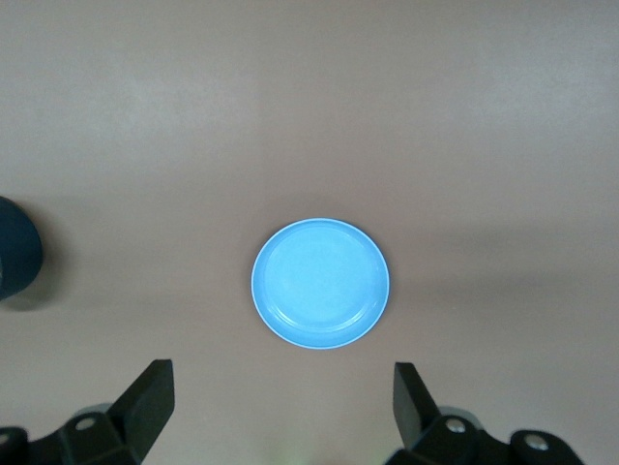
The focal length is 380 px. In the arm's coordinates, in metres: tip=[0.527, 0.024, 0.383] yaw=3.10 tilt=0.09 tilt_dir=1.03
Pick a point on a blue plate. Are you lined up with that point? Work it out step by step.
Blue plate: pixel (321, 273)
Spot straight below the gripper: (312, 225)
Error right in the image ≈ 0.013 m
Error up in the image ≈ -0.073 m
Image right, in the arm's axes = (cos(yaw), sin(yaw)) = (cos(3.10), sin(3.10)) = (-0.999, 0.042)
Image up, in the arm's axes = (-sin(yaw), cos(yaw)) = (-0.042, -0.999)
Move = error right · image right + error up · image up = 0.013 · (-0.999, 0.042) + (-0.073) · (-0.042, -0.999) = (-0.010, 0.073) m
New position = tip + move = (0.527, 0.024) + (-0.010, 0.073) = (0.517, 0.097) m
Distance to move = √((-0.010)² + 0.073²) = 0.074 m
Lined up (within 0.02 m)? 0.074 ≥ 0.02, so no
